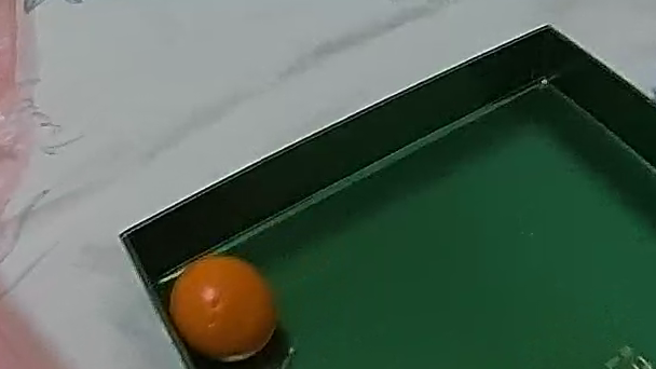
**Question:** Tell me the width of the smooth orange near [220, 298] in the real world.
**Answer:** 35 mm

